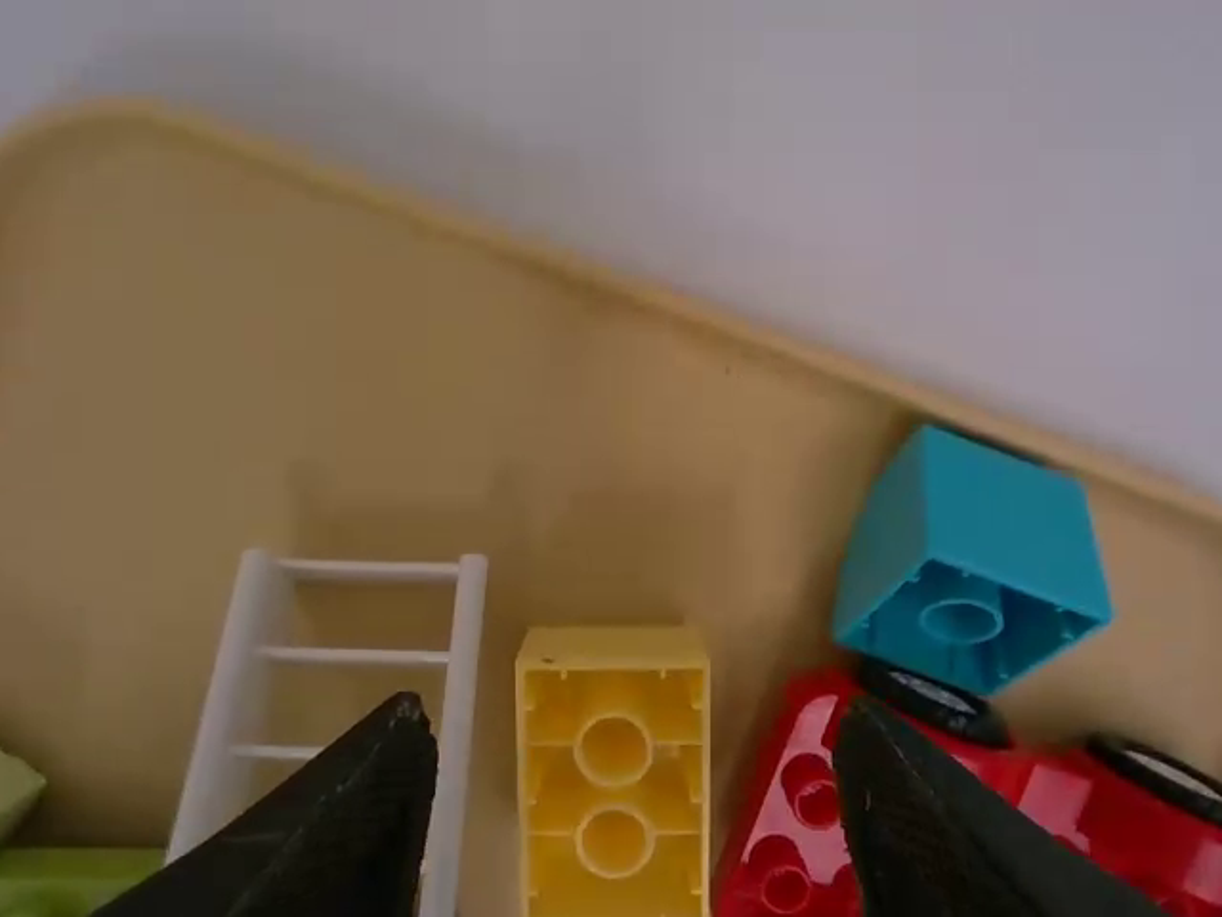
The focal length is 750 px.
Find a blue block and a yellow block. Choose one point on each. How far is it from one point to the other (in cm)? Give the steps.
Blue block: pixel (974, 581), depth ≈ 12.2 cm
Yellow block: pixel (613, 698), depth ≈ 12.6 cm
Offset across the image ≈ 6.3 cm
Depth offset = 12.6 - 12.2 = 0.4 cm
Straight-line distance = √(offset across the image² + depth offset²) = √(6.3² + 0.4²) = 6.3 cm
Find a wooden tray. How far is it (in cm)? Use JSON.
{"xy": [264, 352], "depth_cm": 13.9}
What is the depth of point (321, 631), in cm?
14.5
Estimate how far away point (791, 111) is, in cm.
13.5
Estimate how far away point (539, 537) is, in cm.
14.2
